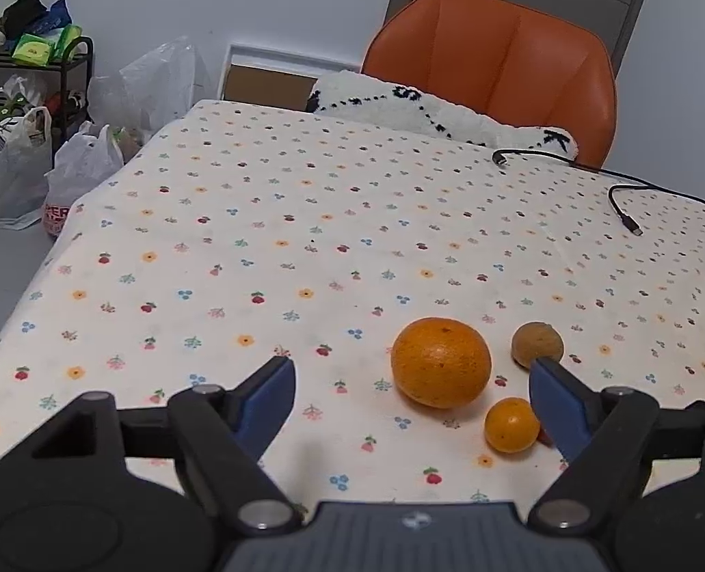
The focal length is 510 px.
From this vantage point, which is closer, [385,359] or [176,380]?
[176,380]

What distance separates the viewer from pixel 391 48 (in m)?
0.854

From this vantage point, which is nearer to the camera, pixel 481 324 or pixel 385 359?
pixel 385 359

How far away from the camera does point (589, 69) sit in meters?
0.798

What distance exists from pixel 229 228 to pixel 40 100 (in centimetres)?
157.7

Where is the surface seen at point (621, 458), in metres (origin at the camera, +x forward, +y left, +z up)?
(0.072, -0.043, -0.029)

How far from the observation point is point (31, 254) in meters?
1.337

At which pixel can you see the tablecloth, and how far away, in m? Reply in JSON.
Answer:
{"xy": [284, 233], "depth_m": 0.315}

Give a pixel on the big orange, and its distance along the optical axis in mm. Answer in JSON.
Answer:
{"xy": [441, 363], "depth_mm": 205}

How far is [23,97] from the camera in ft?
4.338

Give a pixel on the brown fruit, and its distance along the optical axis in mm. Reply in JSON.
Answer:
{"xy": [538, 344], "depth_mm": 246}

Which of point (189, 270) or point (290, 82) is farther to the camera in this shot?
point (290, 82)

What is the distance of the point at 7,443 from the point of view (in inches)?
6.26

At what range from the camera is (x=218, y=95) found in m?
1.555

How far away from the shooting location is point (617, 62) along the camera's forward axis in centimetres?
156.9

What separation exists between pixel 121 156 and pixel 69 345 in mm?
1259

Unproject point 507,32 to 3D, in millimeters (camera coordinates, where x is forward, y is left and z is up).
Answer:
(859, -289, 487)

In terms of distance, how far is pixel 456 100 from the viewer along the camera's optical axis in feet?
3.000

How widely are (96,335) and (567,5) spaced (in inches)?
71.23

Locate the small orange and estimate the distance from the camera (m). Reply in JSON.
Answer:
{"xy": [511, 424], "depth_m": 0.201}

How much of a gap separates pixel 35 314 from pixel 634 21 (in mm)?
1977
